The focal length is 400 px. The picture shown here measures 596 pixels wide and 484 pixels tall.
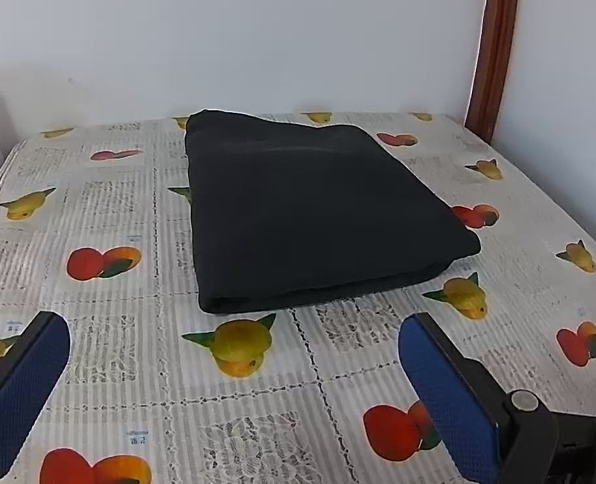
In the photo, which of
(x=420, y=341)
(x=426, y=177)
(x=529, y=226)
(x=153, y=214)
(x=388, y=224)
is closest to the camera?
(x=420, y=341)

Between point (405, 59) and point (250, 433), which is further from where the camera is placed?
point (405, 59)

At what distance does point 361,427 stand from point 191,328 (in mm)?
171

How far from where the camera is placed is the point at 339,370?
12.83 inches

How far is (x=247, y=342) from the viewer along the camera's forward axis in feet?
1.112

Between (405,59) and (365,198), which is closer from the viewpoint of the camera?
(365,198)

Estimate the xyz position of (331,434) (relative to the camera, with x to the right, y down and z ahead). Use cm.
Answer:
(2.9, 14.6, 28.0)

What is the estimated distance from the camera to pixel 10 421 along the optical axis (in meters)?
0.063

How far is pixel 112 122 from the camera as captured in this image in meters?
0.646

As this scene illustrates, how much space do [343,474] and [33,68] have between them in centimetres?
72.7

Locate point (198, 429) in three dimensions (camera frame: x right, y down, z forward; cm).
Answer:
(-6.9, 14.2, 27.0)

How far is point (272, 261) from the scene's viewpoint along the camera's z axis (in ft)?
1.170

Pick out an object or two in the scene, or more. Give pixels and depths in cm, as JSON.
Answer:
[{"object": "table", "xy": [241, 445], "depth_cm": 26.6}]

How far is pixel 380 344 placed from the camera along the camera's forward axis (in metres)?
0.350

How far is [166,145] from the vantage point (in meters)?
0.599

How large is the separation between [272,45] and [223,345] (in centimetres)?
54.2

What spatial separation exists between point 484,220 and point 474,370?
1.627 feet

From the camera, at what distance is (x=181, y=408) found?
28.1 centimetres
